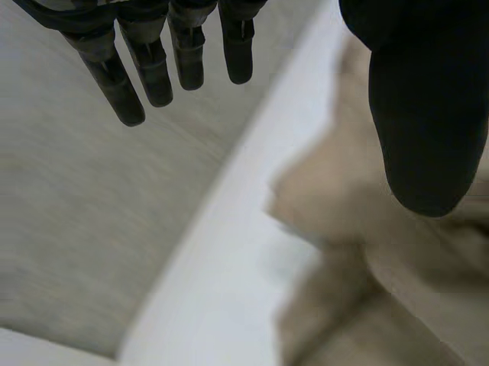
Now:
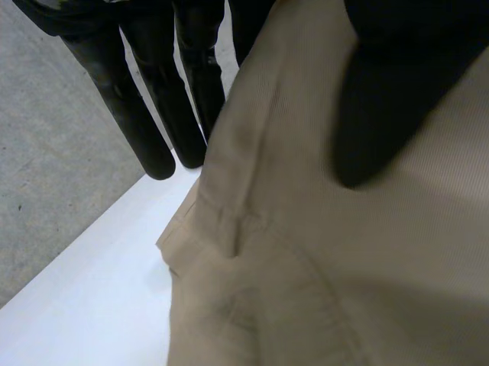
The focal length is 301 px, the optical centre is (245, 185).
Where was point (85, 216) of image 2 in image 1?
[193, 210]
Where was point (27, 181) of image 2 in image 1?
[155, 196]
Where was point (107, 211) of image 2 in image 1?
[206, 204]
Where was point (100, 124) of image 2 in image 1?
[186, 145]
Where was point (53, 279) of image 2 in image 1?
[188, 254]
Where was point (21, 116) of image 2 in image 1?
[140, 155]
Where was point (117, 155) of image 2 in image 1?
[202, 163]
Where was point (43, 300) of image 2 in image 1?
[187, 266]
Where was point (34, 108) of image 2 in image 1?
[145, 148]
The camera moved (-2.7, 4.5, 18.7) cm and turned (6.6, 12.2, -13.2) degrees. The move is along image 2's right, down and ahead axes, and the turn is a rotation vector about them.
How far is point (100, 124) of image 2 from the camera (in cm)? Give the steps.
Match in image 1: (186, 145)
Lens distortion: small
With the camera's turn undone = (186, 145) rotated by (-6.6, -12.2, 13.2) degrees = (125, 158)
Disparity in y = 158 - 124 = 34 px
Pixels from centre = 158 - 185 = -27 px
Depth = (focal length * move down - pixels from centre * move ahead) / disparity = (301 * 4.5 - (-27) * 18.7) / 34 = (1354.5 - (-504.9)) / 34 = 1859.4 / 34 = 54.7 cm
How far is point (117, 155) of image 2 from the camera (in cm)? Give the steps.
Match in image 1: (202, 163)
Lens distortion: small
With the camera's turn undone = (202, 163) rotated by (-6.6, -12.2, 13.2) degrees = (137, 180)
Disparity in y = 180 - 155 = 25 px
Pixels from centre = 180 - 185 = -5 px
Depth = (focal length * move down - pixels from centre * move ahead) / disparity = (301 * 4.5 - (-5) * 18.7) / 25 = (1354.5 - (-93.5)) / 25 = 1448 / 25 = 57.9 cm
